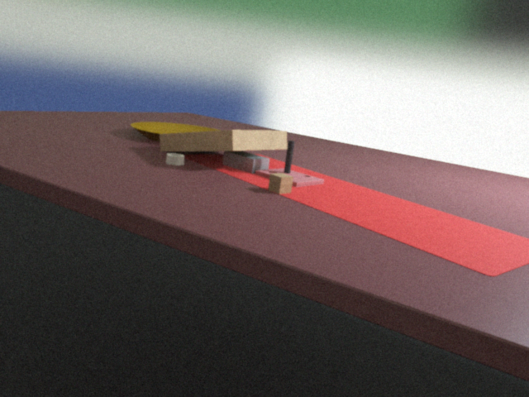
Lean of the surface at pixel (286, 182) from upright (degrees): 0 degrees
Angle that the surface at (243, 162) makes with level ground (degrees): 90 degrees
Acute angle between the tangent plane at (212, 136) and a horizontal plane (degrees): 90 degrees
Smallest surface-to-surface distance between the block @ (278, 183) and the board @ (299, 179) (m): 0.043 m
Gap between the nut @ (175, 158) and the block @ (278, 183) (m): 0.207 m
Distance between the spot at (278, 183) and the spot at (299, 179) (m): 0.111 m
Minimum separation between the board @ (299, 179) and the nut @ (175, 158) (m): 0.140 m
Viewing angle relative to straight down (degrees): 76 degrees
